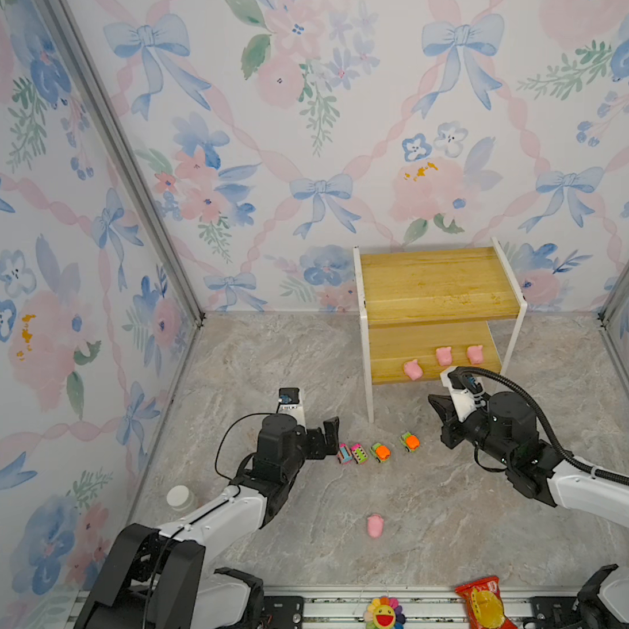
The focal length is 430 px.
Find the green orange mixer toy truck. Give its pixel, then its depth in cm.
(382, 452), 93.0 cm
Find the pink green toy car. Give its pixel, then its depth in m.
(360, 456), 0.922 m
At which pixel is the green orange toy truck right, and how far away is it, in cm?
(411, 442), 94.8 cm
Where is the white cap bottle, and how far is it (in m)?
(178, 497), 0.817 m
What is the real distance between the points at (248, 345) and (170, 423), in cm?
27.2
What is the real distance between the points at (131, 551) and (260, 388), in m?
0.638
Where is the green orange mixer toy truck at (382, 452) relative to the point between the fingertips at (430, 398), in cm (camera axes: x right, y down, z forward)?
-9.3, 12.7, 9.6
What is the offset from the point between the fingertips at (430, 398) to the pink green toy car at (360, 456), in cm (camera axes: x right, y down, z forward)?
-13.9, 13.3, 8.8
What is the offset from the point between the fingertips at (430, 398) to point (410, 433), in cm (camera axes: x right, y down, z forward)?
-2.8, 9.2, 14.1
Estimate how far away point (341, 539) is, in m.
0.847
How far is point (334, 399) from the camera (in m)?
1.051
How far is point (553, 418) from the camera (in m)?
1.016
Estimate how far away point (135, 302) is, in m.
0.970
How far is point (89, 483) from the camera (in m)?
0.806
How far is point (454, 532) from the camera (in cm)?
85.4
